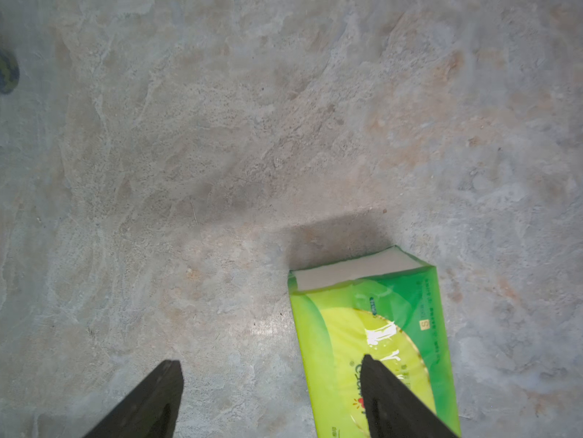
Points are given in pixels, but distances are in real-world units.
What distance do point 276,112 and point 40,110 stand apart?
0.716ft

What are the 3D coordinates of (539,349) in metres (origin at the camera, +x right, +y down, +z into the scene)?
(0.211, 0.104, 0.223)

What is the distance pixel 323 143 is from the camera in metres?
0.214

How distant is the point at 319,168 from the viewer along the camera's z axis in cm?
21.5

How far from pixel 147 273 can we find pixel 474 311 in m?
0.295

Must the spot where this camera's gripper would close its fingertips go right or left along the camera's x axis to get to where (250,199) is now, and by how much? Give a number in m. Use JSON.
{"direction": "left", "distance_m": 0.030}

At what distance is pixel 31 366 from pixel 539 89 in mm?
518

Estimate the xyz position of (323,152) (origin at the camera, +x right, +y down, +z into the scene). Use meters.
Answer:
(0.026, -0.052, 0.214)

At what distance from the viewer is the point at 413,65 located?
210mm

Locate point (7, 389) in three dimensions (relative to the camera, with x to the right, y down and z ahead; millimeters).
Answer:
(-298, 167, 226)

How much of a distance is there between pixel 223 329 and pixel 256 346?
0.112 feet

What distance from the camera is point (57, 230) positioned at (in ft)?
0.712

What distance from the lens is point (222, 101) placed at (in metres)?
0.212

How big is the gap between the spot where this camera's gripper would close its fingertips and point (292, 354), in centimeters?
14.5

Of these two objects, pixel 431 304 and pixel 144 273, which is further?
pixel 144 273

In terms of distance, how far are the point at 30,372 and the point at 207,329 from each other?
0.196 metres

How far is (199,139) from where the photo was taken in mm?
213

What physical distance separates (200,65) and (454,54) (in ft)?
0.680

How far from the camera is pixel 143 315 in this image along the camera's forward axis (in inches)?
8.73

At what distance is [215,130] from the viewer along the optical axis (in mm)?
213

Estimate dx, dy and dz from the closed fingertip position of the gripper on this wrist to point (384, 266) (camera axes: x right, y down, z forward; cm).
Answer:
(7.1, -2.3, 8.1)

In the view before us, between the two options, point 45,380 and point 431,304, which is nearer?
point 431,304

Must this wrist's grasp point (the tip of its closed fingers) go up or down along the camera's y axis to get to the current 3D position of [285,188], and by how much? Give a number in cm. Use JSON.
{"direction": "up", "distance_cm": 7.8}

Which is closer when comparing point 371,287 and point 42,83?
point 371,287

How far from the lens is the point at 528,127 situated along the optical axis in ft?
0.698
